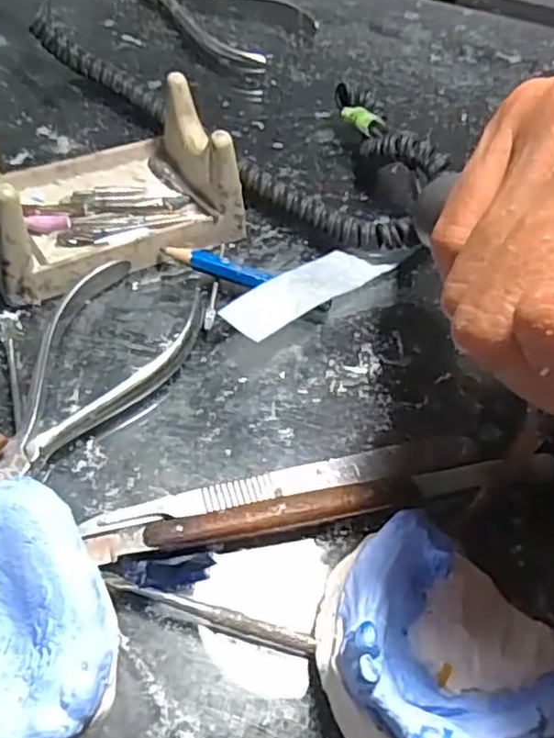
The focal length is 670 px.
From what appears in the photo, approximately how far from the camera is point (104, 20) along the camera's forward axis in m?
0.376

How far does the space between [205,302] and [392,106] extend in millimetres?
168

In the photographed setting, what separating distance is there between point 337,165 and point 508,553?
0.193 m

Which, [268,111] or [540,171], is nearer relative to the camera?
[540,171]

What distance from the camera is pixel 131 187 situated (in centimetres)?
27.9

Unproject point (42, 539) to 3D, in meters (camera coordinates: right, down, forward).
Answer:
(-0.054, 0.039, 0.146)

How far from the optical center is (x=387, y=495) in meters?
0.207

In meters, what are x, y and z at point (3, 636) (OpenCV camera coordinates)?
(-0.064, 0.062, 0.147)

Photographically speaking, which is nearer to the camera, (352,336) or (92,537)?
(92,537)

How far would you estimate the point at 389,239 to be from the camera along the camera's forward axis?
0.893ft

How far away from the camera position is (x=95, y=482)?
0.204 meters

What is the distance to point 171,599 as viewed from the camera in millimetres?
179

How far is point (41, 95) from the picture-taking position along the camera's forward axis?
12.80 inches

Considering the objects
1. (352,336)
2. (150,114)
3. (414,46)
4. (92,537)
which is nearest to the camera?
(92,537)

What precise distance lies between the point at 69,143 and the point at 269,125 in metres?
0.096

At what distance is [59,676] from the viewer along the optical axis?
0.419 feet

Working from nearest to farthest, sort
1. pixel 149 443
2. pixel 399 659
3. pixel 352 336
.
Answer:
pixel 399 659
pixel 149 443
pixel 352 336

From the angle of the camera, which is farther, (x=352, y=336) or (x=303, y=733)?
(x=352, y=336)

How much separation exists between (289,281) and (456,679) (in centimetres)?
14.8

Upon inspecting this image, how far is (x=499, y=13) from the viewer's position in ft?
1.402

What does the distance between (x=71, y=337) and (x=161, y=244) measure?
0.052 meters

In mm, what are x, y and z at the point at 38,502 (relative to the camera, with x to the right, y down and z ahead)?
(-57, 32, 155)

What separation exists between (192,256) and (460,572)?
0.147 metres
